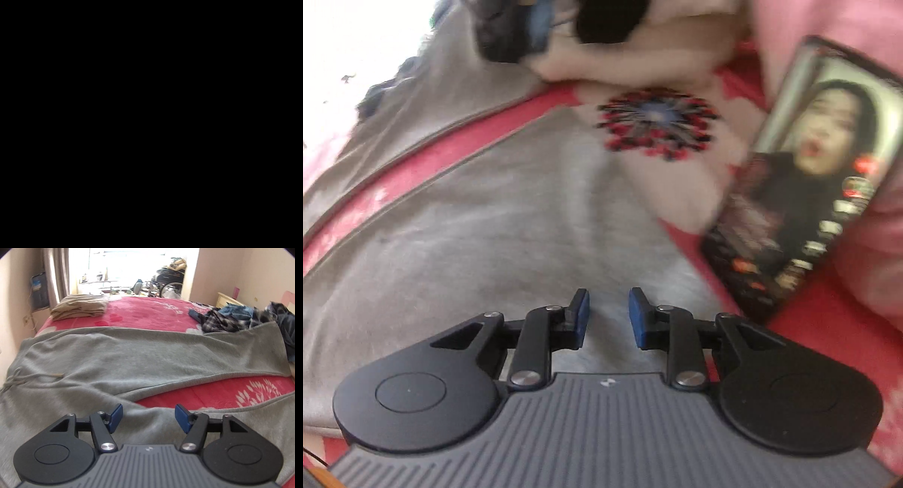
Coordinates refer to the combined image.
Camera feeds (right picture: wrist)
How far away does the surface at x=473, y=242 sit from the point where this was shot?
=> 192 millimetres
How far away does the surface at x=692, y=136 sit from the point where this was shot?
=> 224 millimetres
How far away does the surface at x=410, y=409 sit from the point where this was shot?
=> 42 millimetres
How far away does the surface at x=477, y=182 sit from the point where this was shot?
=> 216 millimetres
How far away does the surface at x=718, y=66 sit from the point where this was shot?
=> 203 millimetres
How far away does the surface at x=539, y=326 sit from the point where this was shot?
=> 89 millimetres
